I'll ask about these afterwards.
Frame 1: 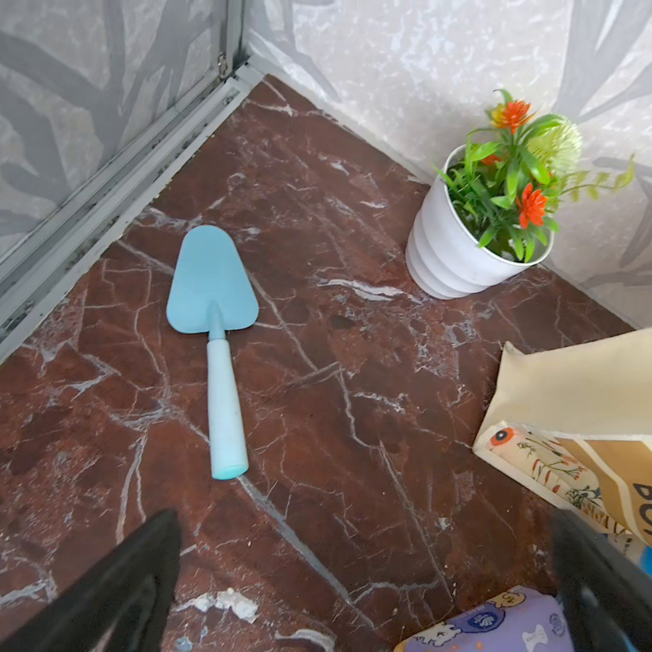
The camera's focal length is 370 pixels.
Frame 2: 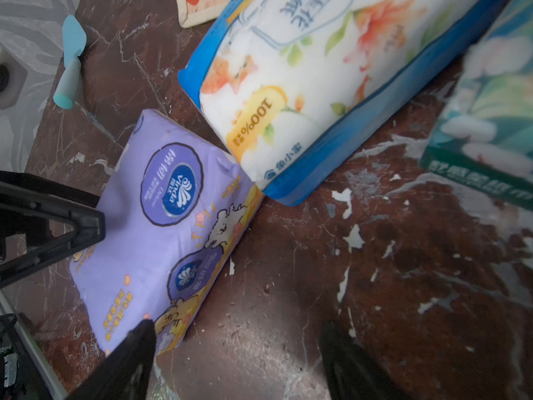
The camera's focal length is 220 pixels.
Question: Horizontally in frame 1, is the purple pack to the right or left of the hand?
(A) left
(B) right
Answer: (B) right

